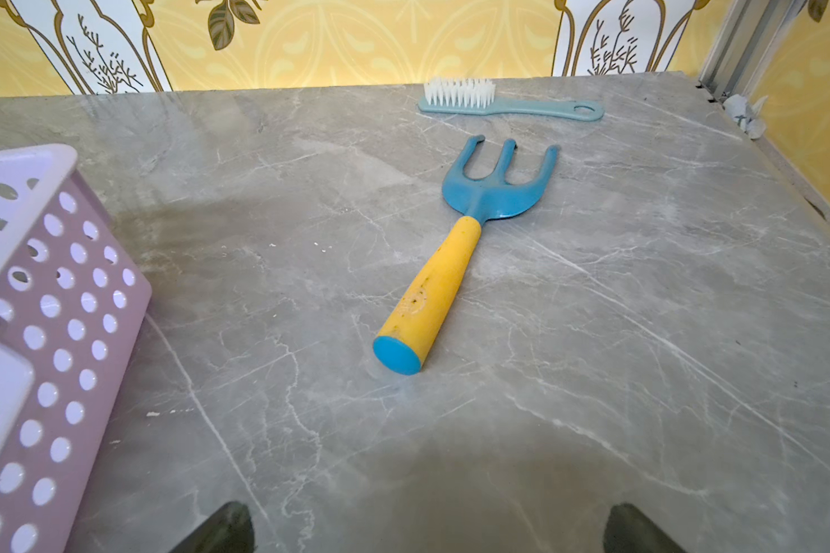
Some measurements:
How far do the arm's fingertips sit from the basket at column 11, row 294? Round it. 16 cm
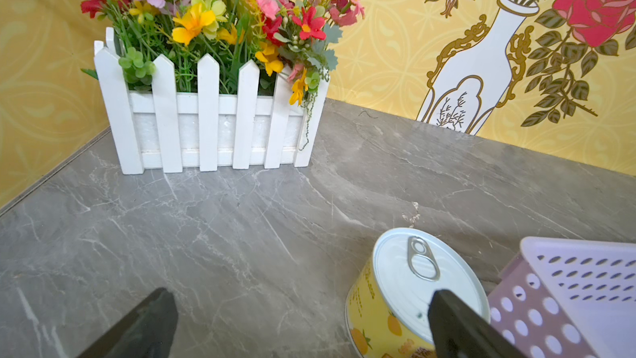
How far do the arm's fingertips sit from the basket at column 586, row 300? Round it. 30 cm
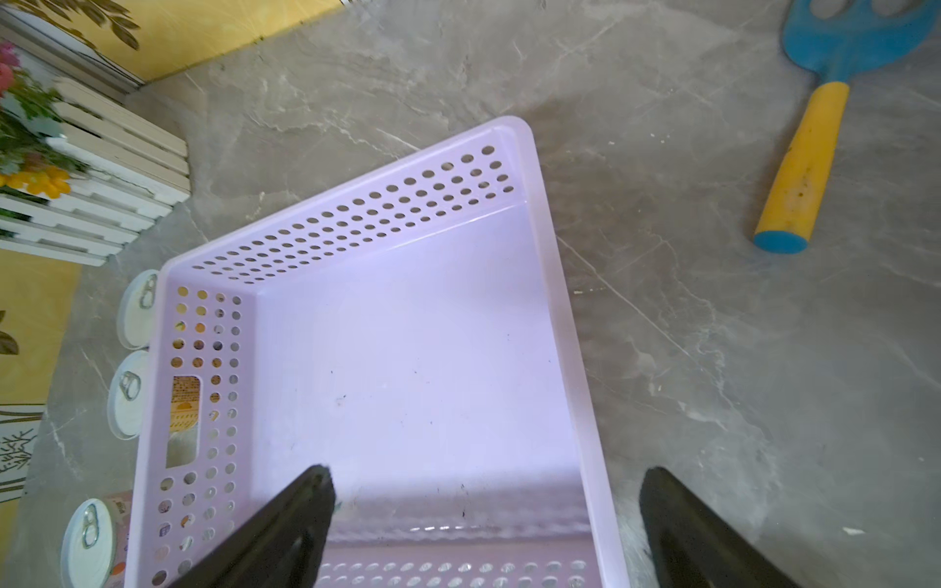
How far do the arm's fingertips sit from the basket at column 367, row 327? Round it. 24 cm
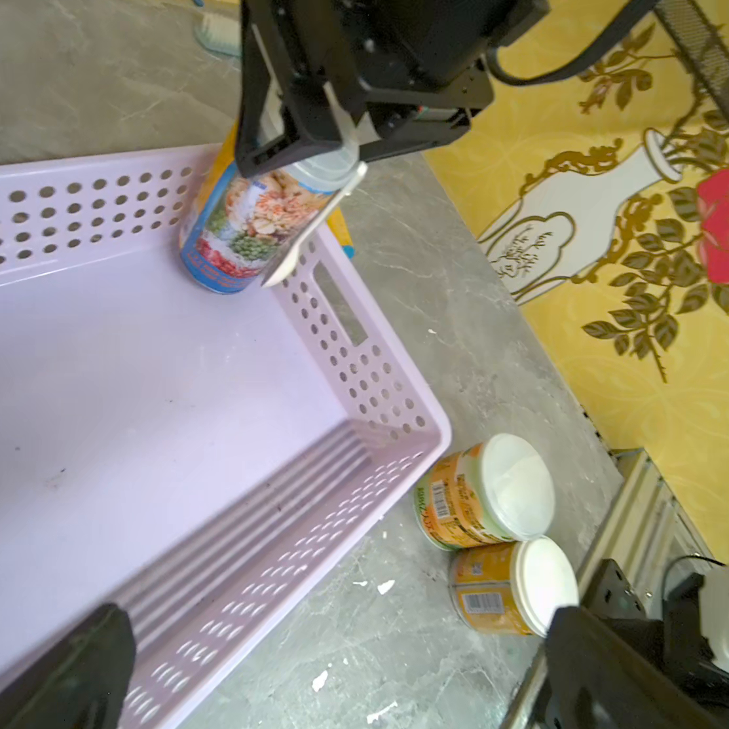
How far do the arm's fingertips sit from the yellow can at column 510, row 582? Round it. 28 cm
